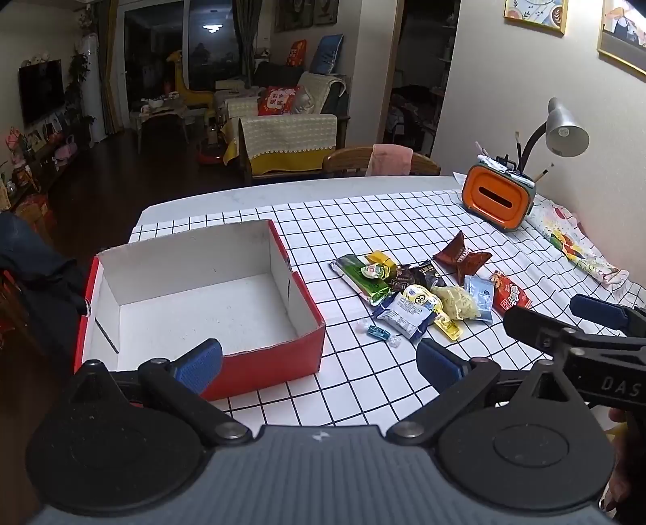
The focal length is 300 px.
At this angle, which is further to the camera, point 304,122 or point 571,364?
point 304,122

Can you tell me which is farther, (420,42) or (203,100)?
(203,100)

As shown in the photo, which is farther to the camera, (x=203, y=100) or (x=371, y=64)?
(x=203, y=100)

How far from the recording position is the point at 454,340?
0.429 meters

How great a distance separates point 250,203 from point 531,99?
1099 millimetres

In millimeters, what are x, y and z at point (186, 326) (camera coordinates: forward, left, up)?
(410, 196, -84)

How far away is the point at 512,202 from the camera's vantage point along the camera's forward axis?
2.109 feet

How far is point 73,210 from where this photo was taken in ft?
6.251

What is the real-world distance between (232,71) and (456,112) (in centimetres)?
412.6

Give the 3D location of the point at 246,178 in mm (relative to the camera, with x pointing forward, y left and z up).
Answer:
(2192, 562, 690)

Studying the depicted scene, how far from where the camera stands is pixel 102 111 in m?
3.168

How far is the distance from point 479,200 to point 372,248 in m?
0.372

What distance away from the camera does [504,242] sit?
65.9 cm

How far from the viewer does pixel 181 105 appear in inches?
113.95

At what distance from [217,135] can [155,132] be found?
56.13 inches

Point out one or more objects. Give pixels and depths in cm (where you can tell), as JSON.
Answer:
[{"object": "red box", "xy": [265, 365], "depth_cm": 31.3}, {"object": "grey desk lamp", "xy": [565, 129]}, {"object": "wooden chair", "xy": [347, 160], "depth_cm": 96.5}, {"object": "green bar", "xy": [359, 278], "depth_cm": 49.2}]

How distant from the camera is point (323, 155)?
2169 mm

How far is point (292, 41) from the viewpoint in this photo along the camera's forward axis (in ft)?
9.276
